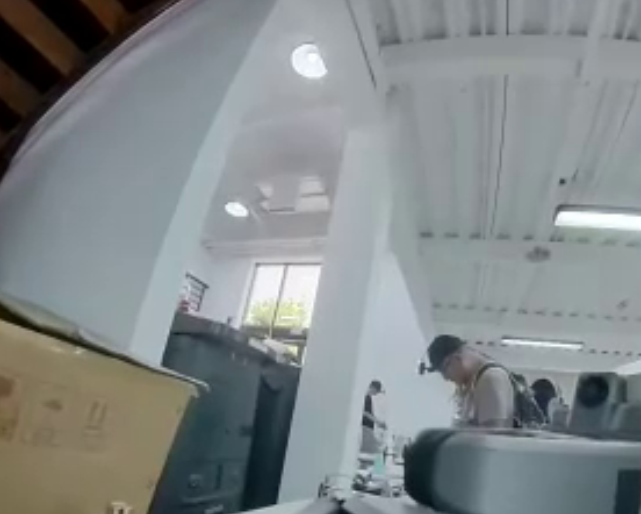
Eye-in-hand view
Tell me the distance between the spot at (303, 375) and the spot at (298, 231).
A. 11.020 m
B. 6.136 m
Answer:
B. 6.136 m
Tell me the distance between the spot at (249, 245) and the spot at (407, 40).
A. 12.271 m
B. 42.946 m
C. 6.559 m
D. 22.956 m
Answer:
C. 6.559 m
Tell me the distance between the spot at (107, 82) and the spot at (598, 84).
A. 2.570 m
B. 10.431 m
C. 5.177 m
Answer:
A. 2.570 m
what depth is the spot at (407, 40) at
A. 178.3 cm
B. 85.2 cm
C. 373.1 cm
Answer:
A. 178.3 cm
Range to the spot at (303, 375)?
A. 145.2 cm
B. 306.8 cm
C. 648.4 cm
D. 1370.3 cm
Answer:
A. 145.2 cm
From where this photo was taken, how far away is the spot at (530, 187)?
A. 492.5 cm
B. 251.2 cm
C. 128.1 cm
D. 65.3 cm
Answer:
B. 251.2 cm
